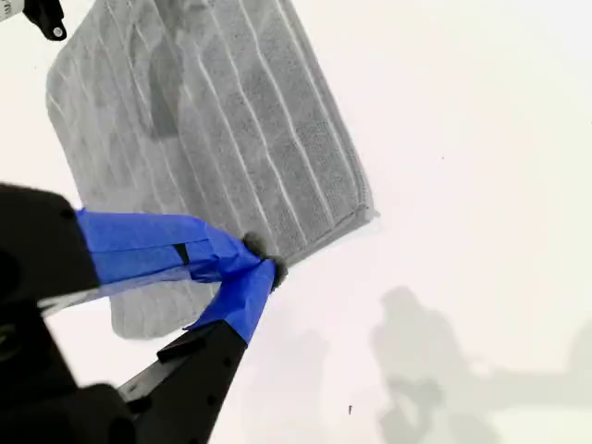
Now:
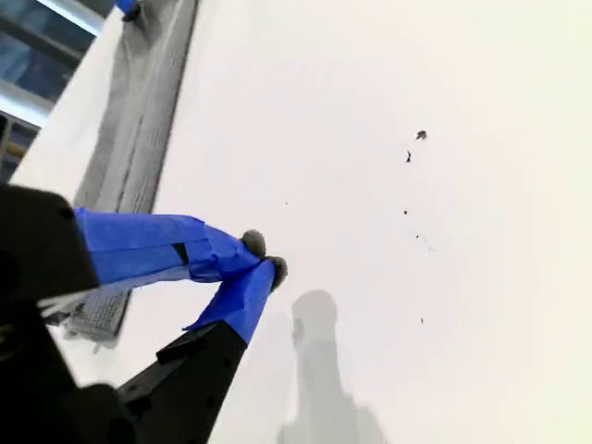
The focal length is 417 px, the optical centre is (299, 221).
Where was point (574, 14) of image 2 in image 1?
out of view
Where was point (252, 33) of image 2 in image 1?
out of view
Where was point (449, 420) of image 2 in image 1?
out of view
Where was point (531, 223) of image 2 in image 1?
out of view
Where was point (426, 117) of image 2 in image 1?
out of view
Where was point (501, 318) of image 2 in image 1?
out of view
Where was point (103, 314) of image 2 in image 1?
hidden
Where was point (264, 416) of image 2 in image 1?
[477, 339]
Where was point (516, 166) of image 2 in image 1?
out of view
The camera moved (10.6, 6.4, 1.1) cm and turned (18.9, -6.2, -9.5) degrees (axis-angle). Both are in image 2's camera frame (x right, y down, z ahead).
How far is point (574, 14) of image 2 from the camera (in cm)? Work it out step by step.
Same point in image 1: out of view, so can't triangulate
Depth by eye ≈ 12.9 cm
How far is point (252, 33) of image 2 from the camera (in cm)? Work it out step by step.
Same point in image 1: out of view, so can't triangulate
Depth by eye ≈ 27.5 cm
